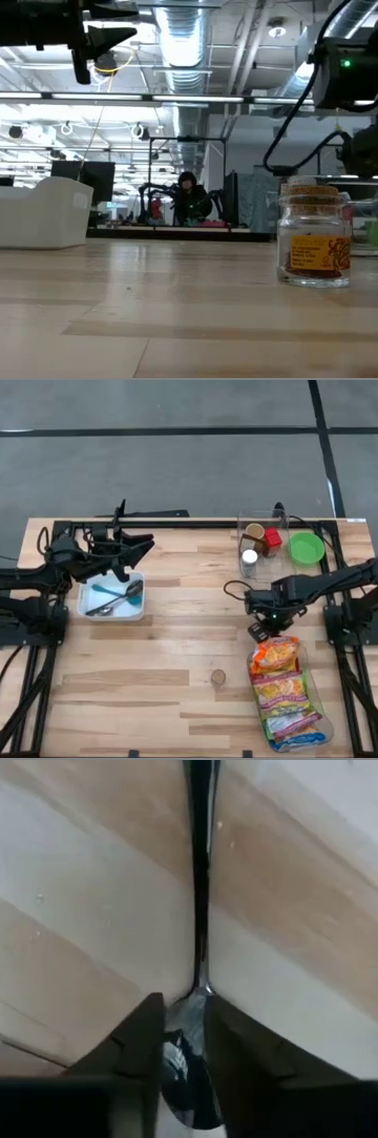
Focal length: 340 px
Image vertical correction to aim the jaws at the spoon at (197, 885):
up
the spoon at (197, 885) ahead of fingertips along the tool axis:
20 mm
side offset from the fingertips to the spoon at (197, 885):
right 4 mm
